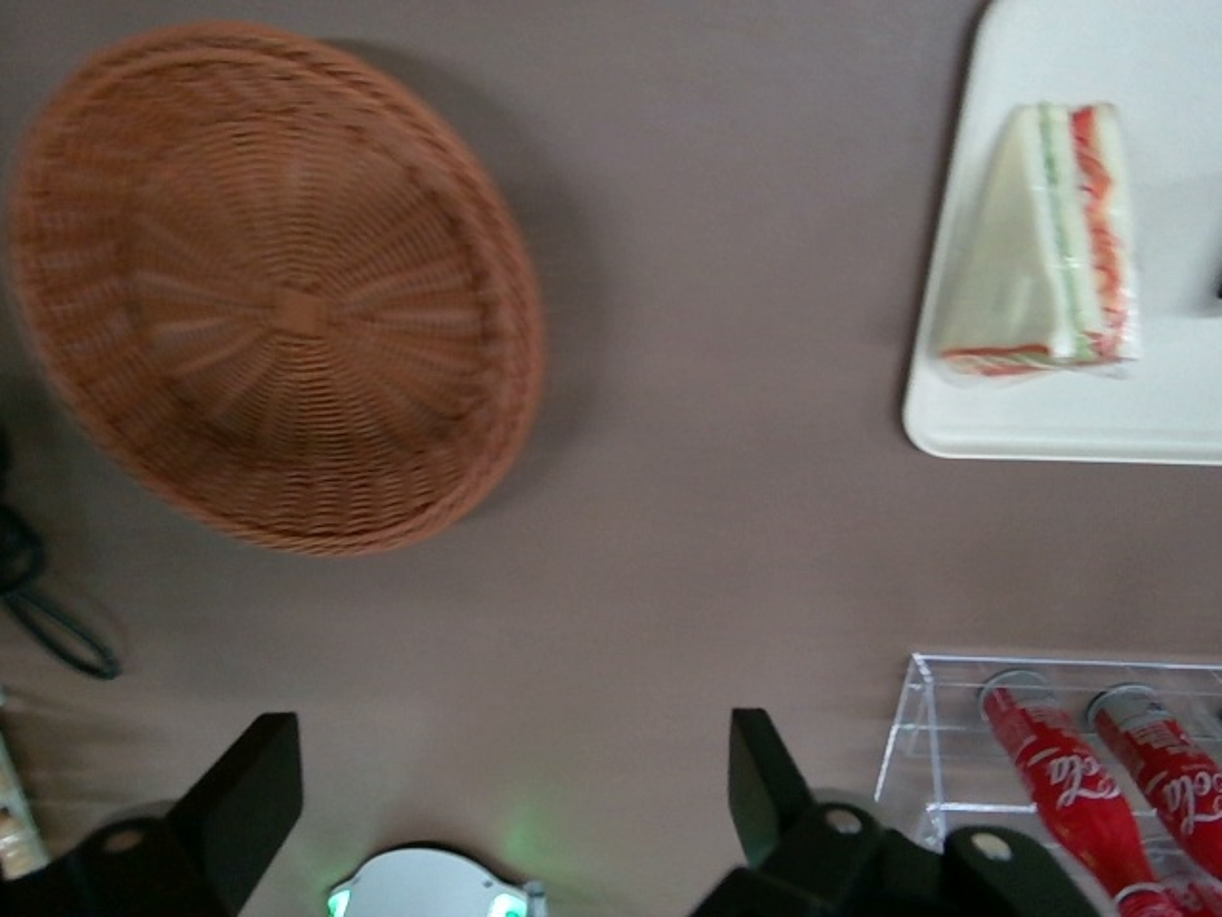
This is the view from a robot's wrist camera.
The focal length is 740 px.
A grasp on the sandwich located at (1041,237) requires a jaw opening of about 3 inches.
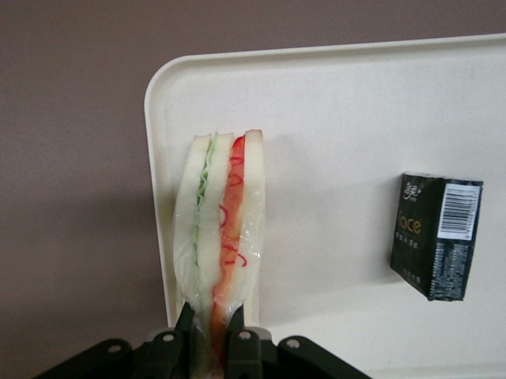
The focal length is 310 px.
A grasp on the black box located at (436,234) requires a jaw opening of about 2 inches.
